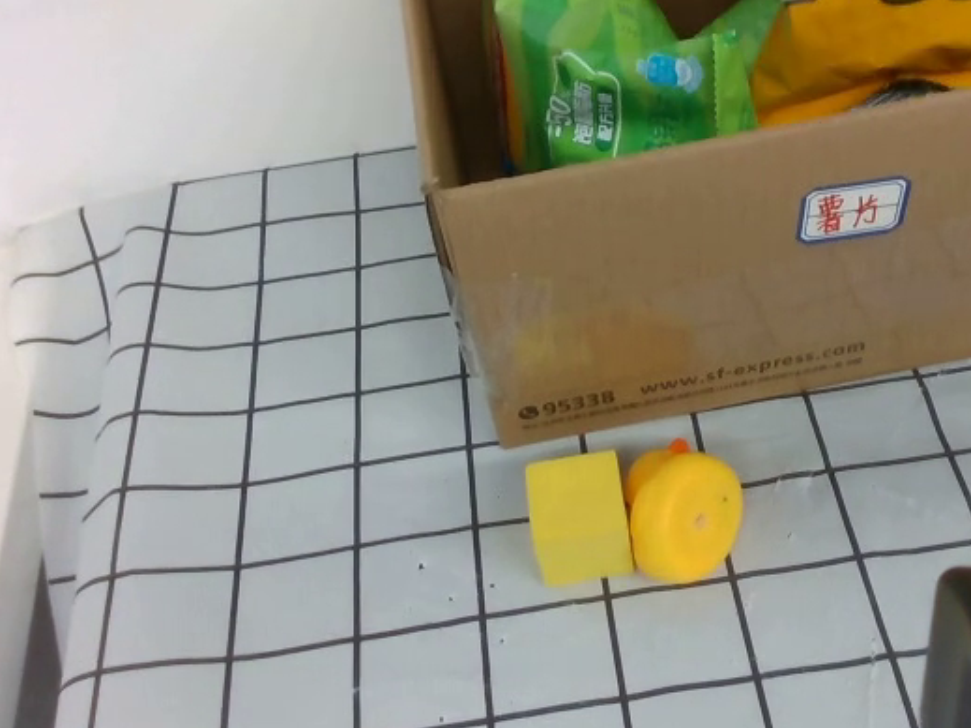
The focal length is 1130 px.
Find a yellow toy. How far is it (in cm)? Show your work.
Location: (575, 493)
Endpoints: (568, 457), (587, 579)
Apparent span = sqrt((587 - 568)^2 + (579 - 457)^2) = 123 px
Physical span ≈ 4.7 cm
Depth = focal length * physical span / apparent span = 1130 * 4.7 / 123 = 43.2 cm
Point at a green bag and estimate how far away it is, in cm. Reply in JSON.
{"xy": [595, 75], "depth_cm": 39.7}
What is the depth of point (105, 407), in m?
0.51
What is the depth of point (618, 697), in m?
0.41
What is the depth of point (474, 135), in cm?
57.1
